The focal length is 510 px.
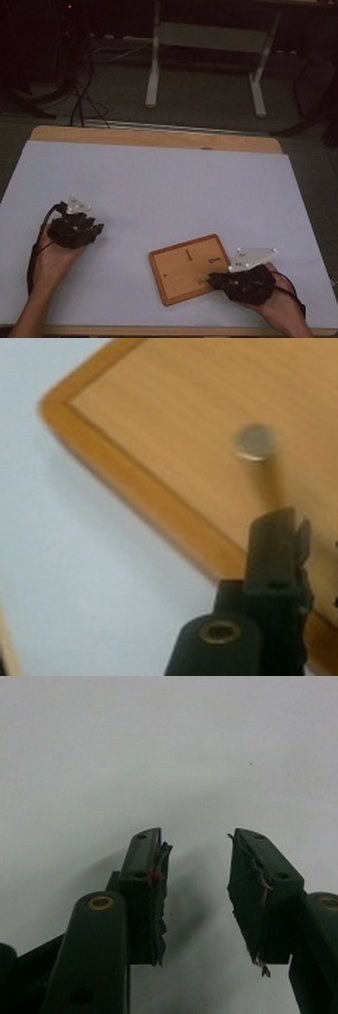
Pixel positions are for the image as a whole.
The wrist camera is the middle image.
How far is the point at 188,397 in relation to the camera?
161 millimetres

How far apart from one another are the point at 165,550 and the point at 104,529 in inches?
0.84

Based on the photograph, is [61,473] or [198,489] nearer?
[198,489]

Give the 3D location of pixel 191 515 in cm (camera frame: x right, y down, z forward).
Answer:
(0.7, 0.2, 14.2)

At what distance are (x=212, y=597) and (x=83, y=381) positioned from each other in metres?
0.082

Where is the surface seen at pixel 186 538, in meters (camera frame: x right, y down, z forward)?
(0.005, 0.009, 0.139)

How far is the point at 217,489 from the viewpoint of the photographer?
0.144 metres

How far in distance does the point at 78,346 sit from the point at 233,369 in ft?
0.235

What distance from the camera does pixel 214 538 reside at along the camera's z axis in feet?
0.449

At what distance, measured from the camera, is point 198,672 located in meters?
0.061

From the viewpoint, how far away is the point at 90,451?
16.0 centimetres

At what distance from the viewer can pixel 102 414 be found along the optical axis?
165mm

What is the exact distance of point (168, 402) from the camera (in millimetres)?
162

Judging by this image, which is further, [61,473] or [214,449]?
[61,473]

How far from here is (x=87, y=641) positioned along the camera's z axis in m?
0.148

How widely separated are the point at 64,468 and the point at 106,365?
0.036m

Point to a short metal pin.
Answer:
(257, 444)
